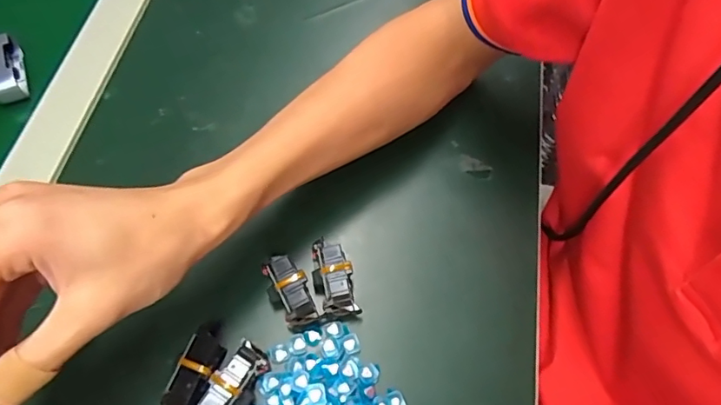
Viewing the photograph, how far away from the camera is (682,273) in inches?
9.93

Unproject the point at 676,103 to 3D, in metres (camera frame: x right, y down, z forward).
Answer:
(0.149, -0.047, 0.250)

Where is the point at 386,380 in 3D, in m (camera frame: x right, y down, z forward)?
(0.015, 0.107, 0.319)

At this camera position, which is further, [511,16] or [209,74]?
[209,74]

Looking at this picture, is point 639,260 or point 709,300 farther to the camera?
point 639,260

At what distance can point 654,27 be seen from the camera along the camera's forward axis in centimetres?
25.7

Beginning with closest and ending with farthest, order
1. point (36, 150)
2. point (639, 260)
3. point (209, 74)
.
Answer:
point (639, 260) < point (36, 150) < point (209, 74)

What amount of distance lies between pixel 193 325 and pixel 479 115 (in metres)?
0.259

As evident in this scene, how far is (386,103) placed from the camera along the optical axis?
1.123 feet

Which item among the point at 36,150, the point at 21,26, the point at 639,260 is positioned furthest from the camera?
the point at 21,26

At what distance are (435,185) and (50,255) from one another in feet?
0.838

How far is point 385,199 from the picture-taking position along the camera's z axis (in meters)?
0.390

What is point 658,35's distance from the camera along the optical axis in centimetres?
25.8

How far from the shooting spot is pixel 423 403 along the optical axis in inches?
12.25

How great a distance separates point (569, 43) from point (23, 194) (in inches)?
11.35

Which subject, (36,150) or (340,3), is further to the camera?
(340,3)

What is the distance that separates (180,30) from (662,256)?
0.398 metres

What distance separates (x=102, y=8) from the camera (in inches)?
18.16

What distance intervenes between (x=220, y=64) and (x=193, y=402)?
266 mm

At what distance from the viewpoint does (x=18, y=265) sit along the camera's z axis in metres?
0.218

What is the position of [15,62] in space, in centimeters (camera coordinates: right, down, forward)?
(-28.4, -11.6, 43.5)

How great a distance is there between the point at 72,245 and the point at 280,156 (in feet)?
0.374

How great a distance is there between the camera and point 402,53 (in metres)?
0.342
